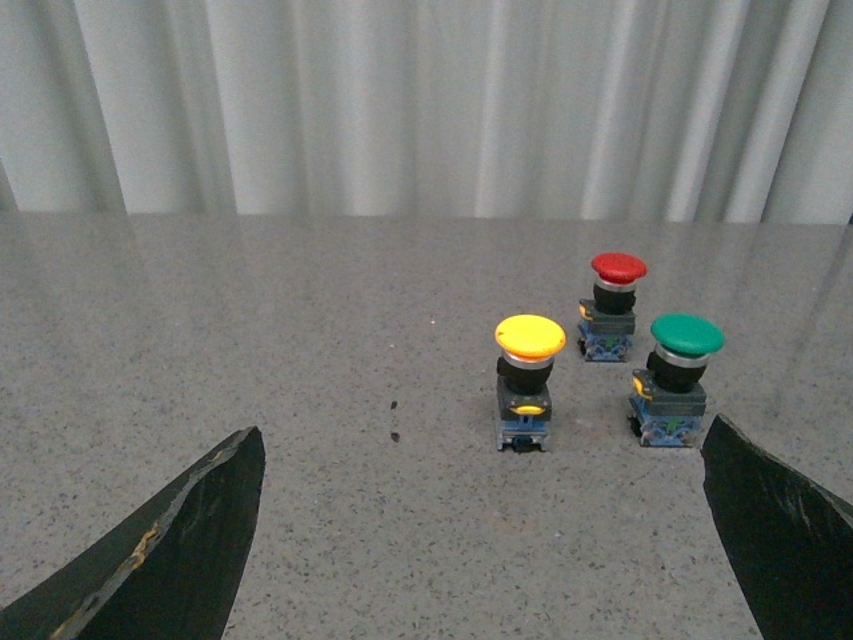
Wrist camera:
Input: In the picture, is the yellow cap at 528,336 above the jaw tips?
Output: Yes
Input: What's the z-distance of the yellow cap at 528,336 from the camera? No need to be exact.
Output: 294 mm
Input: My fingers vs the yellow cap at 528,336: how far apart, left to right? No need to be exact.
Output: Right by 48 mm
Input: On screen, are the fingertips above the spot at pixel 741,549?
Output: Yes
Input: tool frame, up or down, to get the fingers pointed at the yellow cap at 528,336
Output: Down
